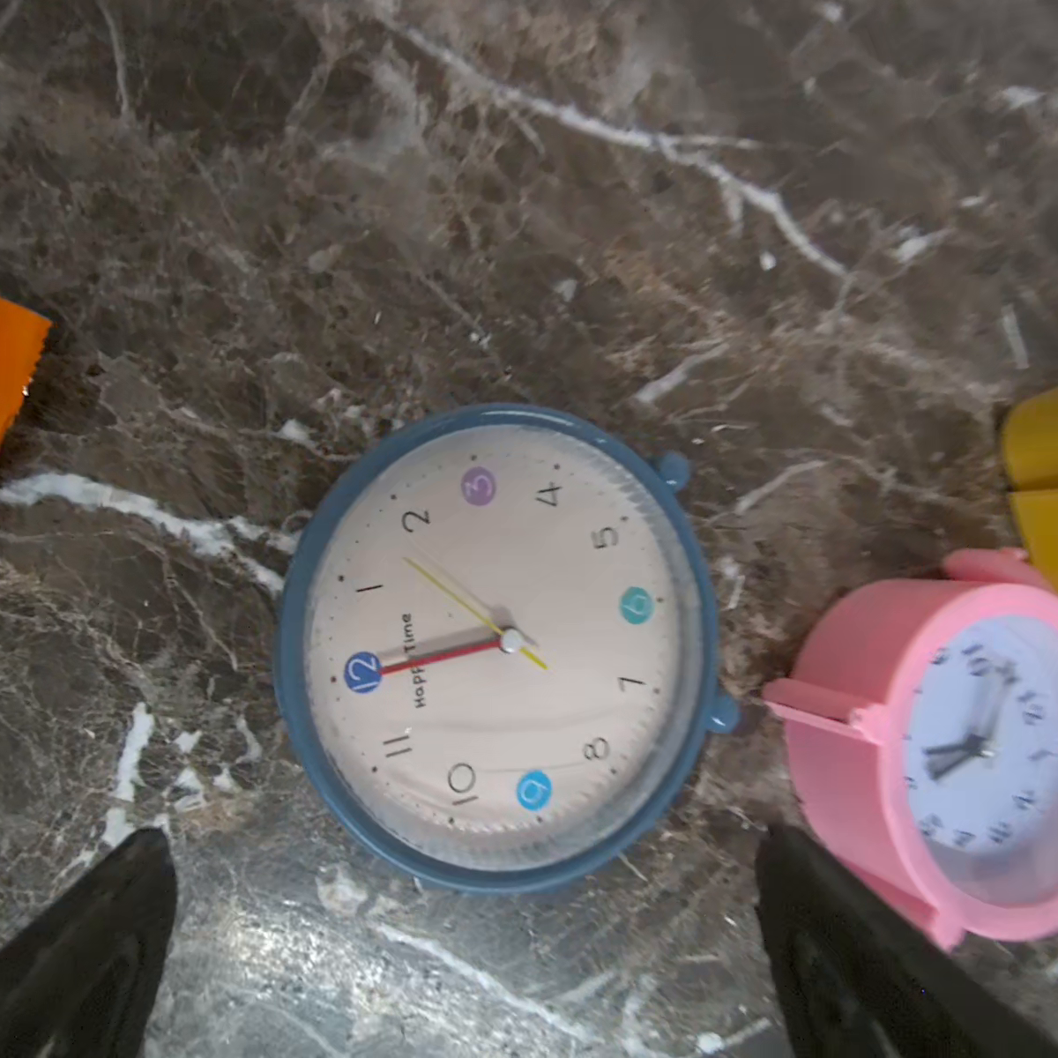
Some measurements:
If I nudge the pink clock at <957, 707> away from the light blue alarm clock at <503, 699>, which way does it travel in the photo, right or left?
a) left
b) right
b) right
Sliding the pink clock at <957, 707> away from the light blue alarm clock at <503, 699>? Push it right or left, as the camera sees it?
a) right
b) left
a) right
